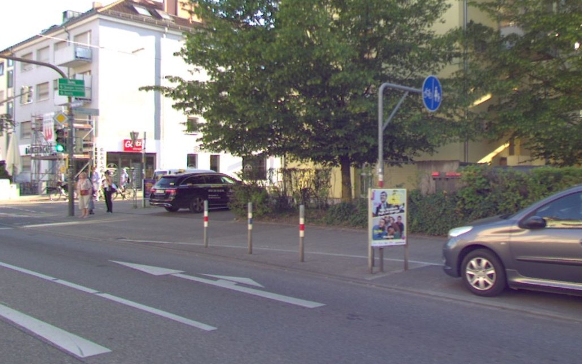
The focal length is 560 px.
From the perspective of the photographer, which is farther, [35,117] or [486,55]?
[35,117]

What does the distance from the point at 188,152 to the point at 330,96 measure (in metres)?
30.2

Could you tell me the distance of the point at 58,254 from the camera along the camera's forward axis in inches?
423

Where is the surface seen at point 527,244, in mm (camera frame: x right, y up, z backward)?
(2717, -701, -6315)

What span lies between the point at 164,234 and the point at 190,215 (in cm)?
606

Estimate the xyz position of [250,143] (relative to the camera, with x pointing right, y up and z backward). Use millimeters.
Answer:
(-1239, 1175, -17526)

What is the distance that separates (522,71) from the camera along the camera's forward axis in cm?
1934

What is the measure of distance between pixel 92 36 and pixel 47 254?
33151 millimetres

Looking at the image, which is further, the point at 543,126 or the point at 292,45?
the point at 543,126

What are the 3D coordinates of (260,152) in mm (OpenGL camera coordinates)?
(-840, 819, -15943)

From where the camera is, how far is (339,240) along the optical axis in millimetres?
12110

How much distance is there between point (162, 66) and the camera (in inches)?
1702

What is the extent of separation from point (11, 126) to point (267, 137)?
33.6 metres

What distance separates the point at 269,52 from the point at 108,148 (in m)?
30.1

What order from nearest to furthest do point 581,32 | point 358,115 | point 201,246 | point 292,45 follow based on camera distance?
point 201,246, point 292,45, point 358,115, point 581,32

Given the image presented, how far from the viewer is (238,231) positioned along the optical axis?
47.0 ft

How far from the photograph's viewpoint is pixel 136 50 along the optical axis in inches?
1642

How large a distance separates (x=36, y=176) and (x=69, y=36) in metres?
10.5

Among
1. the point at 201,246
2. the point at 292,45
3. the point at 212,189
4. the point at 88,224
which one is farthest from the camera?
the point at 212,189

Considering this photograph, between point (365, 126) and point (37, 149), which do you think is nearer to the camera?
point (365, 126)

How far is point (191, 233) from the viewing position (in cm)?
1405

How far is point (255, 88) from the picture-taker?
56.1 feet

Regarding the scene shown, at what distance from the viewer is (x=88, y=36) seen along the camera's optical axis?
4137cm
